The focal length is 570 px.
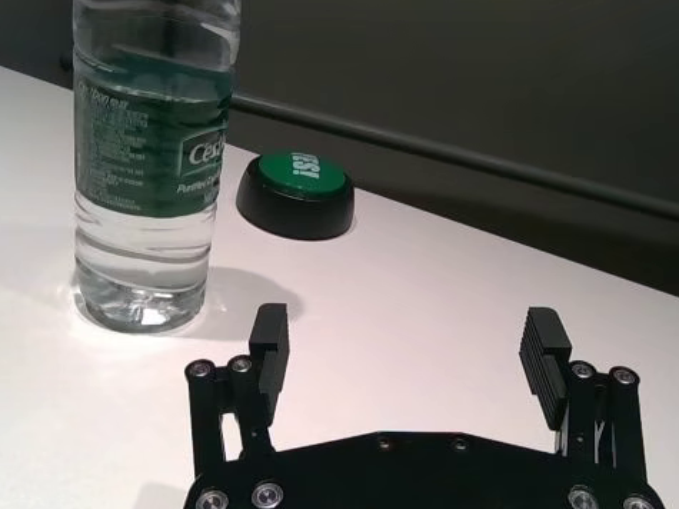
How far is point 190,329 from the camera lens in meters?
0.295

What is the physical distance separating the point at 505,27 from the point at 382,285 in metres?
0.483

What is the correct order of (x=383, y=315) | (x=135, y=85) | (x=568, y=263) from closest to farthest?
(x=135, y=85), (x=383, y=315), (x=568, y=263)

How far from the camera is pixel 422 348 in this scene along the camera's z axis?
1.064 feet

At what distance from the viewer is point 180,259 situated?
268mm

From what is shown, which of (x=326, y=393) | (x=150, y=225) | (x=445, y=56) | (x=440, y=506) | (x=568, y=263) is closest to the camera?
(x=440, y=506)

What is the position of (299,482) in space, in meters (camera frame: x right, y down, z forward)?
(-0.007, 0.043, 0.106)

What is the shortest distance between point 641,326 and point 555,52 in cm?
43.1

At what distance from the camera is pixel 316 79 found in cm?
79.5

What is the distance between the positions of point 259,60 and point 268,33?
0.135 feet

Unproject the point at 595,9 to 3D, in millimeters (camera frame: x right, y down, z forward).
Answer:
(309, -296, 660)

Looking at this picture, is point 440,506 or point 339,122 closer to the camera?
point 440,506

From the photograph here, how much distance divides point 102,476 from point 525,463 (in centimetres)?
17.0

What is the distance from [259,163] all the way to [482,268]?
18.3cm

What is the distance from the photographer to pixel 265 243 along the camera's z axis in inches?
15.17

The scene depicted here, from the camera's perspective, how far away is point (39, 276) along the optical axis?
0.305 meters

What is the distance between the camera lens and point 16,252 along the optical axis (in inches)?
12.51

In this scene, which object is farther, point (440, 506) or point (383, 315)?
point (383, 315)

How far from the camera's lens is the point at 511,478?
105mm

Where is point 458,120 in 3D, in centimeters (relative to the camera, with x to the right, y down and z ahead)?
(16.4, -18.5, 77.2)

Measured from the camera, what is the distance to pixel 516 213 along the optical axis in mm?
871

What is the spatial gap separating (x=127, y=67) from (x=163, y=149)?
33 mm
